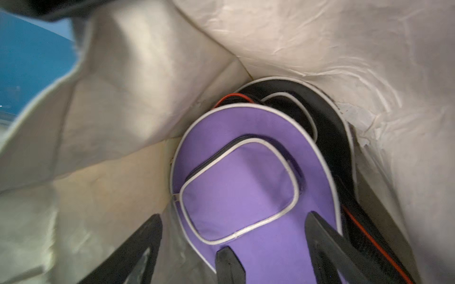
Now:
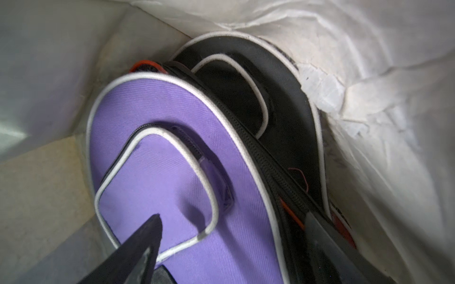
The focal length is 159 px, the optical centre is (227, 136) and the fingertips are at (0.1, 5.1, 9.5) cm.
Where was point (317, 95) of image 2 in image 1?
[355, 119]
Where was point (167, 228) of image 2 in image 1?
[247, 210]
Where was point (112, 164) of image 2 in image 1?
[206, 161]
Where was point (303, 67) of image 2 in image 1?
[343, 105]
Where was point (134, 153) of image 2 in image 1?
[231, 154]
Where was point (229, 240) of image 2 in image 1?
[299, 218]
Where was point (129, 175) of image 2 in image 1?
[219, 170]
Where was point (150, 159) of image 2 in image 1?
[245, 159]
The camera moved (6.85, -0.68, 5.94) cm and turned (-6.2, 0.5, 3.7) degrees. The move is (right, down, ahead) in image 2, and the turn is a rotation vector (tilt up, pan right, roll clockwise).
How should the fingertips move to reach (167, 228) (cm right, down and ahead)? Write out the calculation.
Match in image 1: (247, 210)
Lens distortion: small
With the camera's turn undone = (247, 210) rotated by (6.2, -0.5, -3.7) degrees = (249, 189)
Parallax in x = 249 − 167 = 82 px
Pixels from centre = 249 − 227 = 22 px
Depth = (focal length × move right − pixels from centre × move ahead) / parallax = (159 × 6.85 − 22 × 5.94) / 82 = (1089.15 − 130.68) / 82 = 958.47 / 82 = 11.7 cm
Right of the camera ≈ -4.4 cm
Down from the camera ≈ 6.3 cm
Offset = (right, down, depth) − fingertips = (-4.4, 6.3, 11.7) − (0.1, 5.1, 9.5) = (-4.5, 1.2, 2.2) cm
Between the fingers? no
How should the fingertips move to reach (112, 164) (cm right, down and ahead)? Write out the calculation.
Match in image 1: (206, 161)
Lens distortion: small
With the camera's turn undone = (206, 161) rotated by (6.2, -0.5, -3.7) degrees = (206, 145)
Parallax in x = 206 − 112 = 94 px
Pixels from centre = 206 − 227 = -21 px
Depth = (focal length × move right − pixels from centre × move ahead) / parallax = (159 × 6.85 − (-21) × 5.94) / 94 = (1089.15 − (-124.74)) / 94 = 1213.89 / 94 = 12.9 cm
Right of the camera ≈ -9.2 cm
Down from the camera ≈ 2.1 cm
Offset = (right, down, depth) − fingertips = (-9.2, 2.1, 12.9) − (0.1, 5.1, 9.5) = (-9.3, -3.0, 3.4) cm
Between the fingers? no
